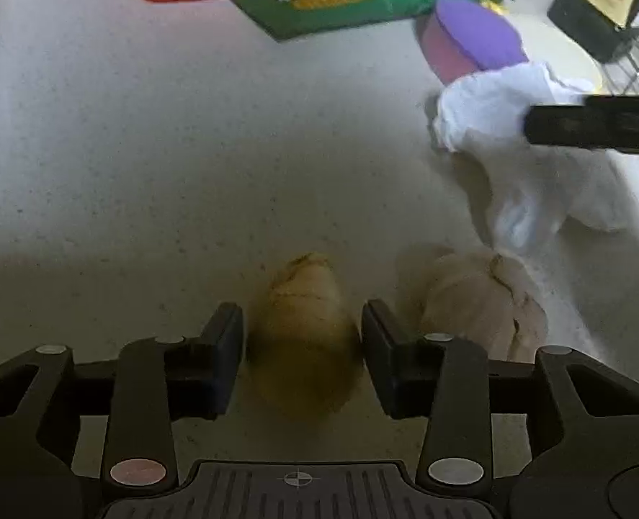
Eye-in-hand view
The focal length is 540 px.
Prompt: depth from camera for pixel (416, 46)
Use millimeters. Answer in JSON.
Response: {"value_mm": 346}

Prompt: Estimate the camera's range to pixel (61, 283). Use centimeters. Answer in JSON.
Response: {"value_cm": 17.7}

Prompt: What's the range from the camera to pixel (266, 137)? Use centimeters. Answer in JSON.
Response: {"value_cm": 25.1}

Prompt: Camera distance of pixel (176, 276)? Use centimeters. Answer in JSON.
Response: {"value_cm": 19.4}

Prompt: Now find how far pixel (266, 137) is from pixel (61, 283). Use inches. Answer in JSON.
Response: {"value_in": 4.7}

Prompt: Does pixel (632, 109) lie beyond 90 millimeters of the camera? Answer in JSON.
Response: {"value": true}

